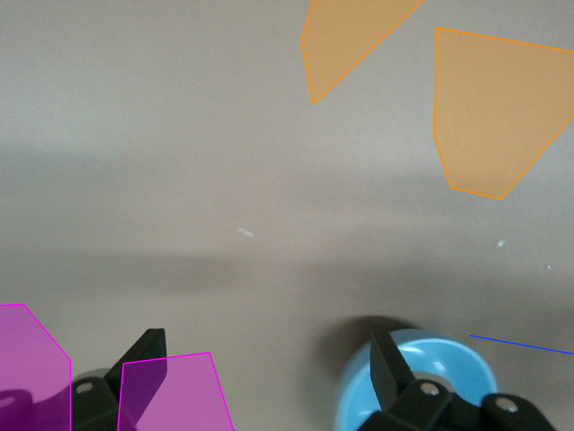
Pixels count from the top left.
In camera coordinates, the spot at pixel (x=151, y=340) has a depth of 13.8 cm.
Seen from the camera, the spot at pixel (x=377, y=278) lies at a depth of 30.7 cm.
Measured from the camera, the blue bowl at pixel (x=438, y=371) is 30.1 cm away.
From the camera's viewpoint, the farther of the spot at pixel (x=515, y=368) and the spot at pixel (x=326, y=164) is the spot at pixel (x=515, y=368).
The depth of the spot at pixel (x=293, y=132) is 27.6 cm.
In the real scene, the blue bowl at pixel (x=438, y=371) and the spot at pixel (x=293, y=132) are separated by 23.9 cm, point to point.
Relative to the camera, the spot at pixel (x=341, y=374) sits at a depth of 31.9 cm.
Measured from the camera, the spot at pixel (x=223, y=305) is 29.4 cm away.
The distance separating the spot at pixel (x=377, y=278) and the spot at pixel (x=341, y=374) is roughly 9.5 cm.
